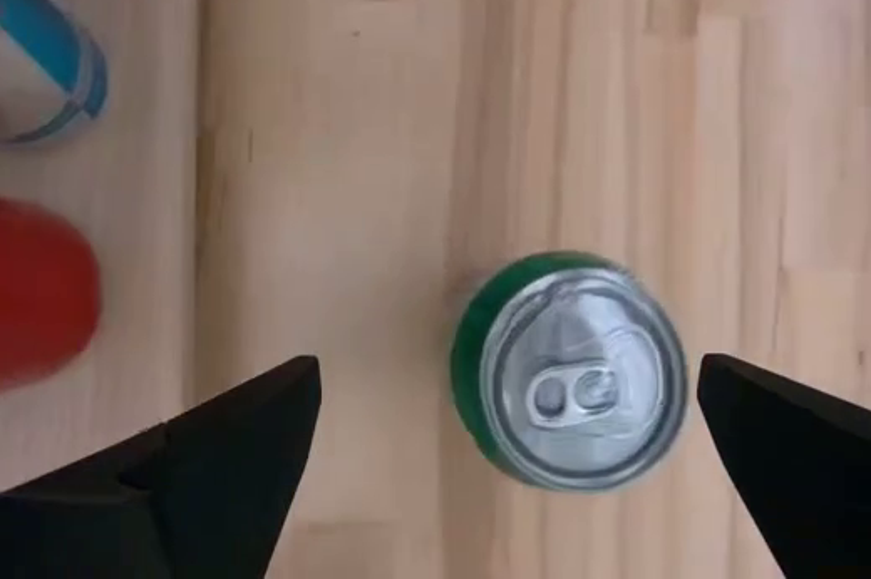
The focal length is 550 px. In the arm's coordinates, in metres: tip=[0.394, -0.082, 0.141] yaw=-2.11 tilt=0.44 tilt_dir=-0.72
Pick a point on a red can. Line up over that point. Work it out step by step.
Red can: at (17, 276)
Going straight down, the gripper lands at: (502, 364)
Gap right in the picture ≈ -0.133 m
Gap up in the picture ≈ 0.022 m
Picture right, in the arm's axes = (cos(yaw), sin(yaw)) = (cos(-2.11), sin(-2.11)) = (-0.513, -0.858)
Picture up, in the arm's axes = (-sin(yaw), cos(yaw)) = (0.858, -0.513)
Move = gap right * picture right + gap up * picture up = -0.133 * (-0.513, -0.858) + 0.022 * (0.858, -0.513) = (0.087, 0.103) m
New position = tip + move = (0.394, -0.082) + (0.087, 0.103) = (0.481, 0.021) m
Distance to move = sqrt(0.087^2 + 0.103^2) = 0.135 m
Lined up already (within 0.02 m)? 0.135 >= 0.02, so no
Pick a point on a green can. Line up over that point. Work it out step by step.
Green can: at (566, 360)
Going straight down, the gripper lands at: (502, 364)
Gap right in the picture ≈ 0.016 m
Gap up in the picture ≈ 0.000 m
Picture right, in the arm's axes = (cos(yaw), sin(yaw)) = (cos(-2.11), sin(-2.11)) = (-0.513, -0.858)
Picture up, in the arm's axes = (-sin(yaw), cos(yaw)) = (0.858, -0.513)
Move = gap right * picture right + gap up * picture up = 0.016 * (-0.513, -0.858) + 0.000 * (0.858, -0.513) = (-0.008, -0.014) m
New position = tip + move = (0.394, -0.082) + (-0.008, -0.014) = (0.386, -0.096) m
Distance to move = sqrt((-0.008)^2 + (-0.014)^2) = 0.016 m
Lined up already (within 0.02 m)? 0.016 < 0.02, so yes
